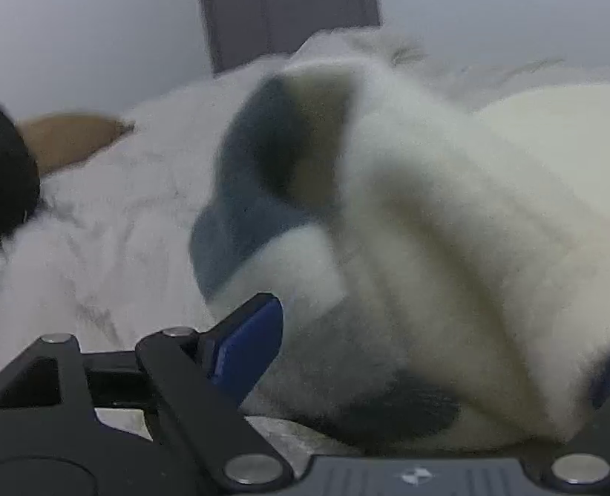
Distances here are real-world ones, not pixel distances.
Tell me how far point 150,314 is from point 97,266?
13.2cm

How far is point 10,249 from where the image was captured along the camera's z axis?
611 millimetres

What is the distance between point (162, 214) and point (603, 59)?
3.824 ft

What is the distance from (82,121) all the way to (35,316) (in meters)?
0.600

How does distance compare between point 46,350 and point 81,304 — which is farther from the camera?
point 81,304

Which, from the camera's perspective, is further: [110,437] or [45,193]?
[45,193]

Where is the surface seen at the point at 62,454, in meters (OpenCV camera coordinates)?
(-0.033, 0.028, 0.066)

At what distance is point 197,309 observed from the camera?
0.401 metres

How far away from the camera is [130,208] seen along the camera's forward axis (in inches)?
24.74

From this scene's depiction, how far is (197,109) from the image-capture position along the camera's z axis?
38.95 inches

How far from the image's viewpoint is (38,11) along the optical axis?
1867 mm

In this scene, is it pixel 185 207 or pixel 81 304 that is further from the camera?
pixel 185 207

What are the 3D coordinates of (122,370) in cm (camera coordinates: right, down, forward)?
(-3.4, 2.3, 9.7)

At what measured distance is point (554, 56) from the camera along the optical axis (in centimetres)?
129.7

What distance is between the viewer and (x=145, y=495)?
0.060 metres

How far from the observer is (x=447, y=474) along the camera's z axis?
6.3 centimetres

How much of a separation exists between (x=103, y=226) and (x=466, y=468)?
59.5 centimetres

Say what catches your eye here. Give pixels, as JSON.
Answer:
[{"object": "cream-white fleece garment", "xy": [606, 184]}]
